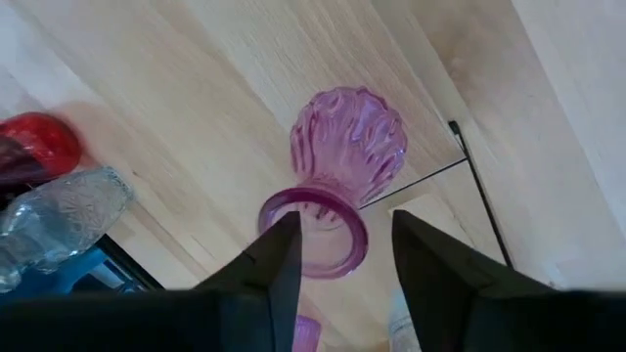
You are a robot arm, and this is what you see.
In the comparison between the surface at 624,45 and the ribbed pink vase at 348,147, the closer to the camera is the ribbed pink vase at 348,147.
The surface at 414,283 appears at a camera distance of 8.5 cm.
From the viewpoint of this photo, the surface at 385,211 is 27.3 cm away.
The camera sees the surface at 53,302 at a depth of 3.6 cm.
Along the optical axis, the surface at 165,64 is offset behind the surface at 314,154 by 6.9 cm.
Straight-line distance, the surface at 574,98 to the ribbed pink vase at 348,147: 16.4 cm.
